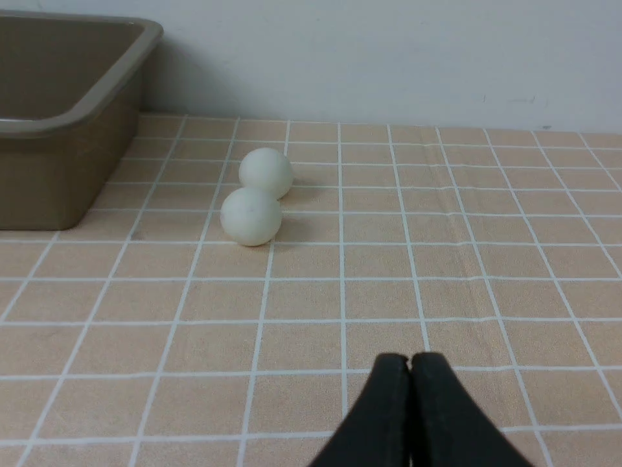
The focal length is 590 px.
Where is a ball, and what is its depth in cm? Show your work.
Location: (249, 213)
Edge pixels: (220, 216), (281, 216)
Apparent span = 281 - 220 = 61 px
True span: about 3.9 cm
Distance = focal length * true span / apparent span = 590 * 3.9 / 61 = 37.7 cm
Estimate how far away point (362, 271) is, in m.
0.390
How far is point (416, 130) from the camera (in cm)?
57.8
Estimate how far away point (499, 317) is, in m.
0.363
